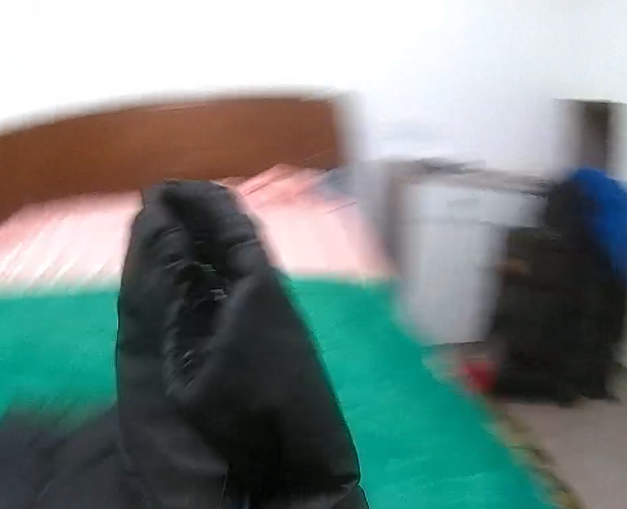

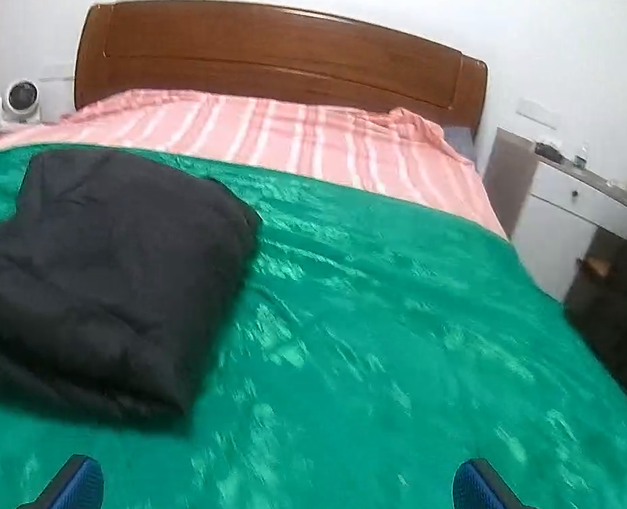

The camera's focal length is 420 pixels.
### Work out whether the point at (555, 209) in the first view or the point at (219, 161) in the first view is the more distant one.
point at (219, 161) in the first view

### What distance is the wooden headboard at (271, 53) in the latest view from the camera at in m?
1.72

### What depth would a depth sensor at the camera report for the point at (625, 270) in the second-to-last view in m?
1.38

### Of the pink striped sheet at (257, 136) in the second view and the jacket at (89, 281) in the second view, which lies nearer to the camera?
jacket

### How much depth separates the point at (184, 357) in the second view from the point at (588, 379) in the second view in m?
0.19

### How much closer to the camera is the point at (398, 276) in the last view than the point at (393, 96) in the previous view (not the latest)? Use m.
1.34

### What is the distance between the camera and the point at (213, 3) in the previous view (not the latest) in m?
1.72

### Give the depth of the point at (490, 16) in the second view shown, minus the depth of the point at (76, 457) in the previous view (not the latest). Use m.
1.31

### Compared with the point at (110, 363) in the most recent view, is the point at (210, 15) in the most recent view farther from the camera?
yes

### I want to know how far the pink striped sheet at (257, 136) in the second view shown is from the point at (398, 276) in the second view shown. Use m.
0.97

